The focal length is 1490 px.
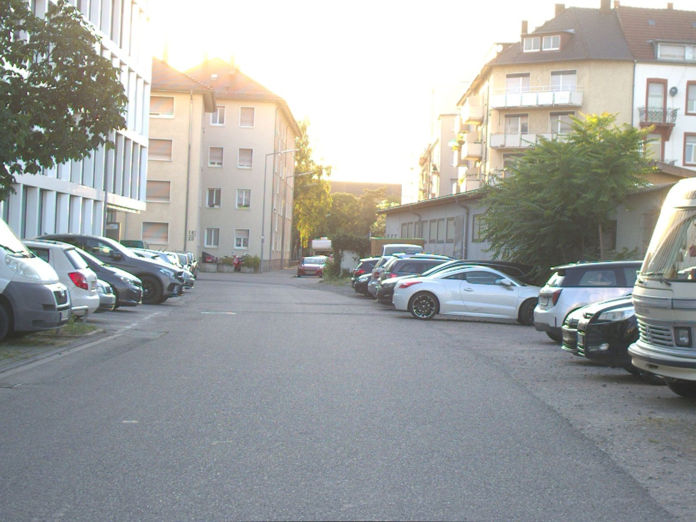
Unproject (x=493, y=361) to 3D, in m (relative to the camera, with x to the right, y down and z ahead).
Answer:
(2.09, 1.44, 21.43)

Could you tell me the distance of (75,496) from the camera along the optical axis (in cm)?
929

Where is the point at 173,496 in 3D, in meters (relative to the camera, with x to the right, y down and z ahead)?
(-1.09, 1.46, 9.29)

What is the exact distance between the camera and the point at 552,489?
9864mm

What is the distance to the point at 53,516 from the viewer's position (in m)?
8.47

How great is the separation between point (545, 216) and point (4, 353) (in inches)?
856

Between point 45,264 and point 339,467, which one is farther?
point 45,264

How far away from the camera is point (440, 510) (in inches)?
356

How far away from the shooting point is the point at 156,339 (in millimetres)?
24853

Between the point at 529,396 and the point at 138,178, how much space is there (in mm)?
60398

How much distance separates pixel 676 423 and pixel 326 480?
541 centimetres

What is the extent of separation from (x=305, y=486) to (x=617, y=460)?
111 inches

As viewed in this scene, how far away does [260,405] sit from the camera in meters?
14.6

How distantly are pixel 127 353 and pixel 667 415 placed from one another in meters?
9.02

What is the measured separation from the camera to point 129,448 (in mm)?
11334

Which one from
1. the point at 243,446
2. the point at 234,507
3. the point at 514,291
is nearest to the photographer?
the point at 234,507

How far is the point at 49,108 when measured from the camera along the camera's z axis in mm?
23867

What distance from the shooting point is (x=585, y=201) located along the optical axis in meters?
36.2

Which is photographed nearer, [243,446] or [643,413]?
[243,446]

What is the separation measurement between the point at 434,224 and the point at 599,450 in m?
57.2

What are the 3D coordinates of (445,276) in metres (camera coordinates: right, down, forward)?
(2.33, 0.37, 35.62)

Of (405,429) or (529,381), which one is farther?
(529,381)

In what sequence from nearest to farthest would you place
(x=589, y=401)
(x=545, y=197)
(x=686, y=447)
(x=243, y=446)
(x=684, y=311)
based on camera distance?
(x=243, y=446)
(x=686, y=447)
(x=684, y=311)
(x=589, y=401)
(x=545, y=197)
